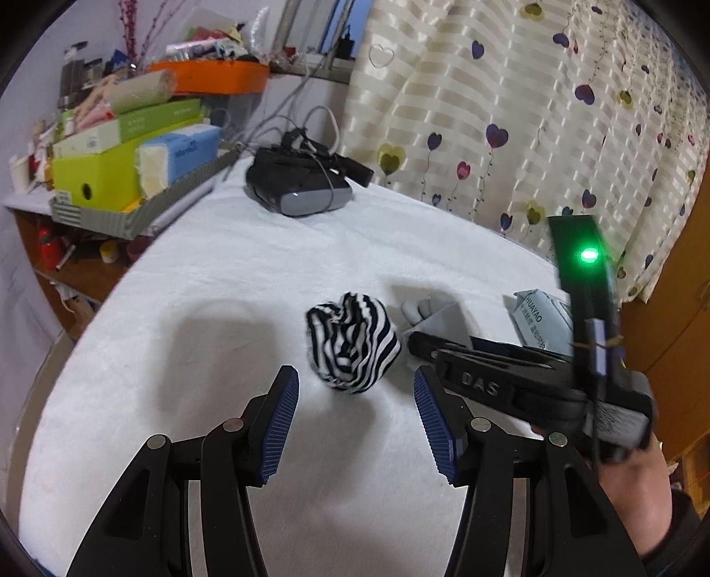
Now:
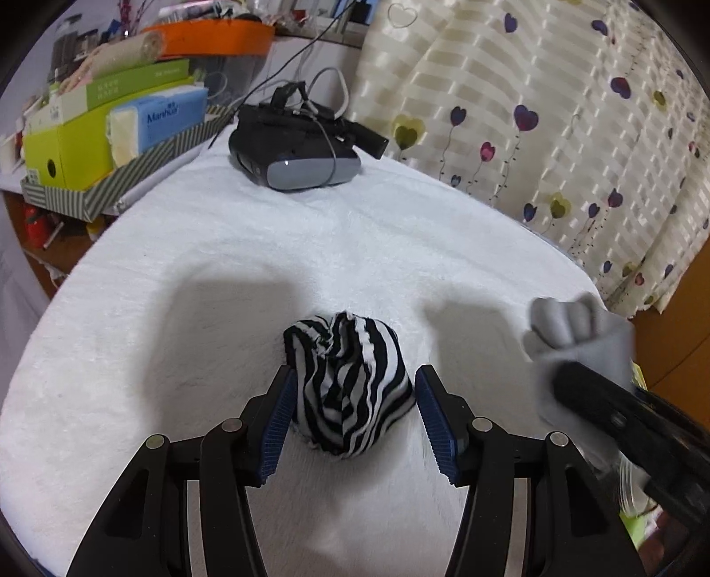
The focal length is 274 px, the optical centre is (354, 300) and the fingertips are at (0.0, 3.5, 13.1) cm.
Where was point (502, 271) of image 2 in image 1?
[475, 272]
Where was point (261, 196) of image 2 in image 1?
[276, 221]
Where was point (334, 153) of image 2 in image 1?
[331, 185]
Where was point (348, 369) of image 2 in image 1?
[353, 328]
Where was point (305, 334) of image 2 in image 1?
[322, 312]
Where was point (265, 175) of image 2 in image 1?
[279, 204]
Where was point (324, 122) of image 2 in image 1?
[321, 159]
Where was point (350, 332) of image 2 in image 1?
[354, 305]
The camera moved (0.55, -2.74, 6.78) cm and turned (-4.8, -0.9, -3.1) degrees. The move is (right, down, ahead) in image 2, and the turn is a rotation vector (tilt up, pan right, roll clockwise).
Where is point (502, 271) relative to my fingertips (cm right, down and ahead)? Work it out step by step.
Match in image 1: (475, 272)
Lens distortion: too large to triangulate
Estimated depth ~ 28.8 cm
Right of the camera ~ 17.4 cm
Down from the camera ~ -3.5 cm
From the fingertips = (right, down, depth) - fingertips = (17.4, -3.5, 28.8) - (0.0, 3.5, 13.1) = (17.4, -7.0, 15.7) cm
Would the fingertips close on that exact spot? no
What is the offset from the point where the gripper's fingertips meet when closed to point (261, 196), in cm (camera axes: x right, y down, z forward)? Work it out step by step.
Match in image 1: (276, 221)
Lens distortion: too large to triangulate
Estimated depth ~ 23.3 cm
Right of the camera ~ -8.8 cm
Down from the camera ~ -9.7 cm
From the fingertips = (right, down, depth) - fingertips = (-8.8, -9.7, 23.3) - (0.0, 3.5, 13.1) = (-8.8, -13.2, 10.2) cm
Would the fingertips close on that exact spot? no
